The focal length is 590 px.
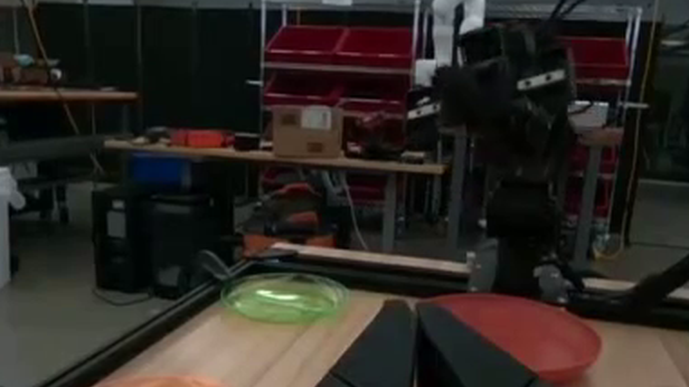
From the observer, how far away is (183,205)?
10.158 ft

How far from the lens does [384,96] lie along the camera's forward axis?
4.24 metres

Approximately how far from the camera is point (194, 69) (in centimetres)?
497.1

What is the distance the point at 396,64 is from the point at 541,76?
146.63 inches

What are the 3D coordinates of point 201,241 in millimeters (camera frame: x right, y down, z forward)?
(-736, 251, 3054)

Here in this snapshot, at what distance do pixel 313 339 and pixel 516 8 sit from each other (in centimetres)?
485.2

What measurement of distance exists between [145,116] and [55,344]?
281.6 centimetres

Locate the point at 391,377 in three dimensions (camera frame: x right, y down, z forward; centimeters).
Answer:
(0.6, 2.3, 7.2)

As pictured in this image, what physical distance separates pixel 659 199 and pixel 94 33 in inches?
201.68

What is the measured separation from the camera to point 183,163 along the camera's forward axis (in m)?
3.42

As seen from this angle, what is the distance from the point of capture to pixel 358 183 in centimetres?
358.9

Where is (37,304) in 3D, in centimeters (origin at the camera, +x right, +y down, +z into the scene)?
(-154.0, 56.1, 295.7)

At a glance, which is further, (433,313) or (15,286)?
(15,286)

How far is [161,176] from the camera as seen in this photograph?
136.08 inches

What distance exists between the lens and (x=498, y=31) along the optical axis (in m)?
0.61

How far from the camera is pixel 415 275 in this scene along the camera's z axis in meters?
0.83

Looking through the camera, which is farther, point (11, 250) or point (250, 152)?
point (11, 250)

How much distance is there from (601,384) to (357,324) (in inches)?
10.56

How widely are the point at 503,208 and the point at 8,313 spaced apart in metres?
2.85

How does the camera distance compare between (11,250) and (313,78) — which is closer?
(11,250)

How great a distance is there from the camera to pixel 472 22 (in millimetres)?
2688

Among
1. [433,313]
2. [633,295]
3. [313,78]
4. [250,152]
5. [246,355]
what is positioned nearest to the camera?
[433,313]

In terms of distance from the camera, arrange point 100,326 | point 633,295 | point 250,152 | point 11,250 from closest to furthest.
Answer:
point 633,295, point 100,326, point 250,152, point 11,250
